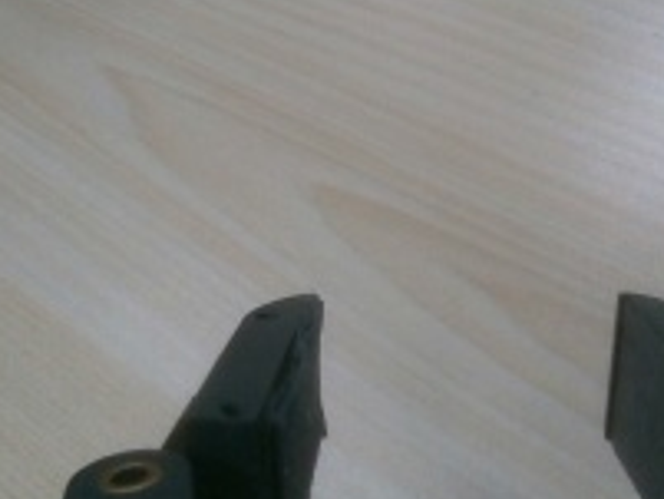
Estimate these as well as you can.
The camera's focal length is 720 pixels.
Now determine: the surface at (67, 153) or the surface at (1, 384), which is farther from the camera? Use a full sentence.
Ranking the surface at (67, 153) and the surface at (1, 384) by depth, the farther comes out as the surface at (67, 153).
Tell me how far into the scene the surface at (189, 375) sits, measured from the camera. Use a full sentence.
The surface at (189, 375) has a depth from the camera of 6.2 inches.
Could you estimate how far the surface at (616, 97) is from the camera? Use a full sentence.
Looking through the camera, the surface at (616, 97) is about 7.8 inches away.
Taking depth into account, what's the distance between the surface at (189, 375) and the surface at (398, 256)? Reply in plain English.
Straight-line distance, the surface at (189, 375) to the surface at (398, 256): 2.1 inches.
